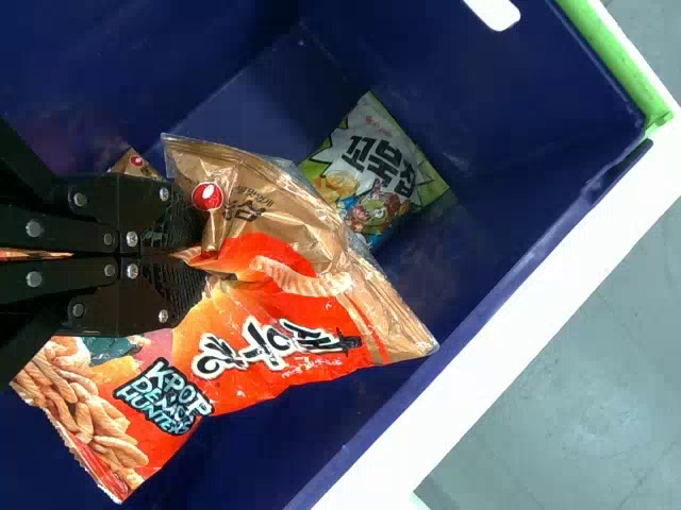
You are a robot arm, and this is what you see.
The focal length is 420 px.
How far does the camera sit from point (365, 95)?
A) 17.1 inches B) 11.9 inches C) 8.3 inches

B

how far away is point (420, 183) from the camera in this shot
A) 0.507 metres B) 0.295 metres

B

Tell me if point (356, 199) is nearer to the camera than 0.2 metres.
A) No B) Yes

A

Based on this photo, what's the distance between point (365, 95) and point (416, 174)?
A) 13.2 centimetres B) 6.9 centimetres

B

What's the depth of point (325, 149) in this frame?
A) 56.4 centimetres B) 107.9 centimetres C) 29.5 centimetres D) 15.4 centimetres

C

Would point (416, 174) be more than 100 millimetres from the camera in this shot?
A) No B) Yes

B

